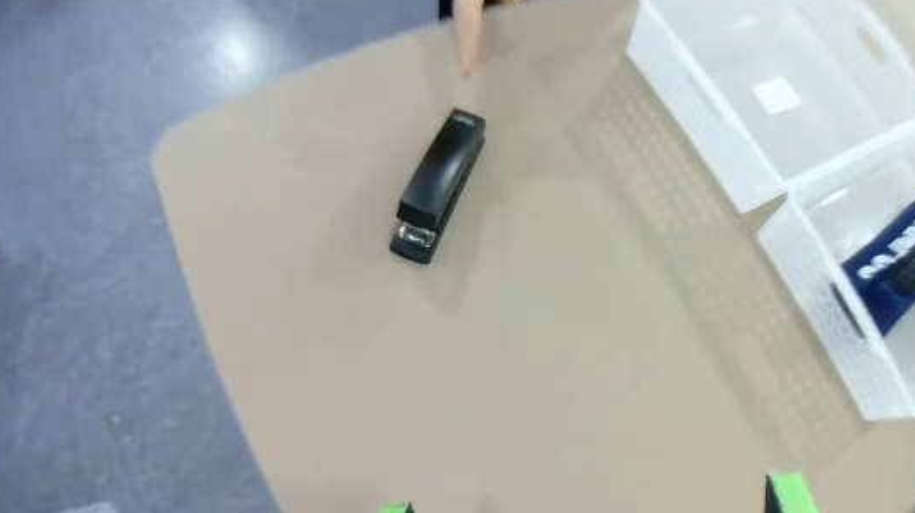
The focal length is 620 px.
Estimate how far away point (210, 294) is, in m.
0.41
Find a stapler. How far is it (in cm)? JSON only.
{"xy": [443, 184], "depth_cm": 41.1}
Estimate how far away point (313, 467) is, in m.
0.40
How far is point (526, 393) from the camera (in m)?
0.44
